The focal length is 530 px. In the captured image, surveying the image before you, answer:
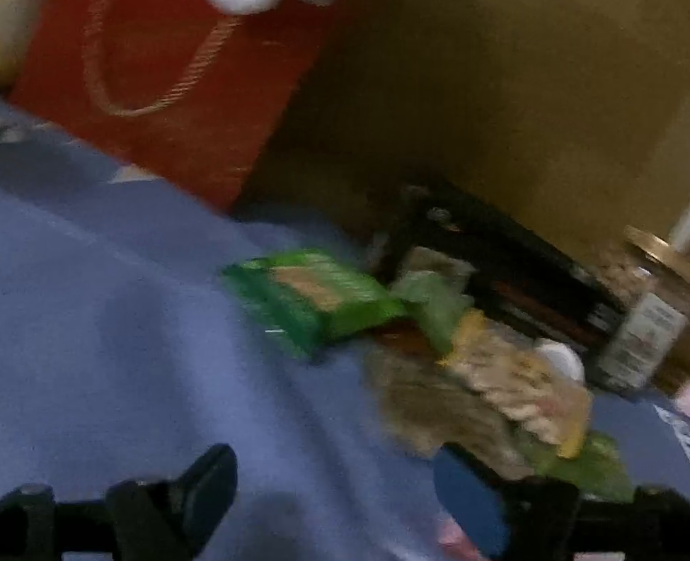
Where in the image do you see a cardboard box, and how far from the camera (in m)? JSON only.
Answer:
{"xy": [543, 57], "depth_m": 0.426}

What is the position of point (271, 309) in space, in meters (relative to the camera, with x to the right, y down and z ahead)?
(-0.036, 0.014, 0.258)

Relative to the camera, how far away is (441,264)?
0.36 meters

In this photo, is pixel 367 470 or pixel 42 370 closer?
pixel 42 370

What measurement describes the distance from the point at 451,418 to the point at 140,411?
0.480 ft

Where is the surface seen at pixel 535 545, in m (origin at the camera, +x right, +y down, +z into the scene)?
(0.030, 0.041, 0.072)

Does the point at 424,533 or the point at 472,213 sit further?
the point at 472,213

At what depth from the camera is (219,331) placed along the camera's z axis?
0.23 metres

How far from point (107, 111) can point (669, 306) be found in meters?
0.50

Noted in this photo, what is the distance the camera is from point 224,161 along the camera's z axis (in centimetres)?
34.9

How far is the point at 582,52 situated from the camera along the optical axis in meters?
0.42

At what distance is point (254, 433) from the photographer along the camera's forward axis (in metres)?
0.19

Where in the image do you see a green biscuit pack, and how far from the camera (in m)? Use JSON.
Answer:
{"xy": [313, 298], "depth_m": 0.261}

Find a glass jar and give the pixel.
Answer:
[649, 312]

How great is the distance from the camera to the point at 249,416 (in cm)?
19.5

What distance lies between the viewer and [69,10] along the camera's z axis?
1.001 feet

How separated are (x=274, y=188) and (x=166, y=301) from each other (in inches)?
9.94

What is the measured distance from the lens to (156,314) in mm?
222

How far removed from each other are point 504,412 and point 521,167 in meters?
0.28

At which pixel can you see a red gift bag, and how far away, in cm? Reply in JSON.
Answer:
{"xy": [189, 57], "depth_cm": 31.9}

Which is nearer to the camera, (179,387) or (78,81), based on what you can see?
(179,387)

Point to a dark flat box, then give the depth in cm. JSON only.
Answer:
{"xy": [507, 270], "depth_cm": 36.6}
